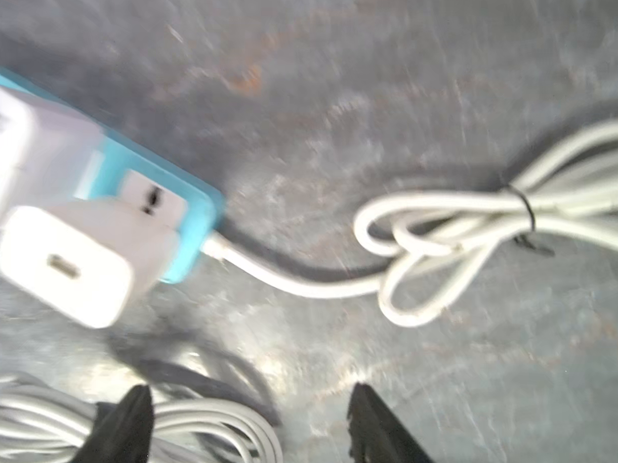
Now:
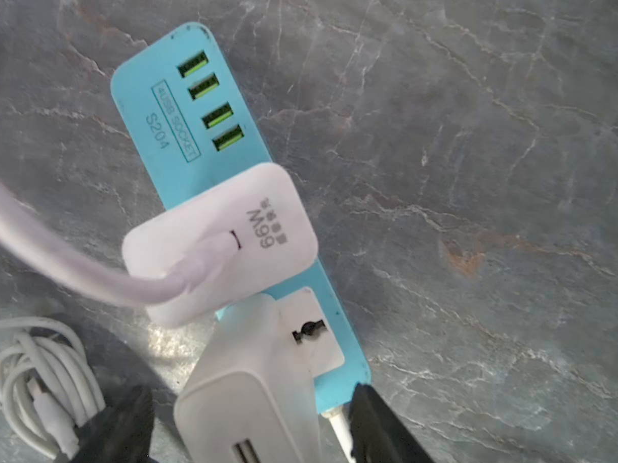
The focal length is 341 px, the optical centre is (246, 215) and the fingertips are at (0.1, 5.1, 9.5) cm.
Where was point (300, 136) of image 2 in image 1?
[89, 83]
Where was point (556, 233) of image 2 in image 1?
[292, 13]
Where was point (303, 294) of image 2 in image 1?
[130, 177]
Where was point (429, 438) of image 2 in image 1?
[315, 223]
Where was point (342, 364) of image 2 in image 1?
[187, 204]
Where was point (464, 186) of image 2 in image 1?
[213, 31]
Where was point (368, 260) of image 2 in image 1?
[189, 131]
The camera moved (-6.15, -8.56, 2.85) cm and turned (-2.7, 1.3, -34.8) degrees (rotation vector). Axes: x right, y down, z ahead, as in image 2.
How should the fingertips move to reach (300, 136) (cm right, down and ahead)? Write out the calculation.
Match in image 1: (89, 83)
Lens distortion: small
With the camera's turn undone = (89, 83) rotated by (2.7, -1.3, 34.8) degrees = (188, -7)
Parallax in y = -7 - 136 = -143 px
Pixels from centre = -7 - 215 = -222 px
Depth = (focal length × move down - pixels from centre × move ahead) / parallax = (341 × (-8.56) - (-222) × 2.85) / (-143) = (-2918.96 - (-632.7)) / (-143) = -2286.26 / (-143) = 16.0 cm
Right of the camera ≈ 2.5 cm
Down from the camera ≈ -3.4 cm
Offset = (right, down, depth) - fingertips = (2.5, -3.4, 16.0) - (0.1, 5.1, 9.5) = (2.4, -8.5, 6.5) cm
Between the fingers? no
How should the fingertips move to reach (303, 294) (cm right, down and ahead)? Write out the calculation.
Match in image 1: (130, 177)
Lens distortion: small
With the camera's turn undone = (130, 177) rotated by (2.7, -1.3, 34.8) degrees = (169, 98)
Parallax in y = 98 - 294 = -196 px
Pixels from centre = 98 - 215 = -117 px
Depth = (focal length × move down - pixels from centre × move ahead) / parallax = (341 × (-8.56) - (-117) × 2.85) / (-196) = (-2918.96 - (-333.45)) / (-196) = -2585.51 / (-196) = 13.2 cm
Right of the camera ≈ 2.2 cm
Down from the camera ≈ 2.9 cm
Offset = (right, down, depth) - fingertips = (2.2, 2.9, 13.2) - (0.1, 5.1, 9.5) = (2.1, -2.2, 3.7) cm
Between the fingers? no
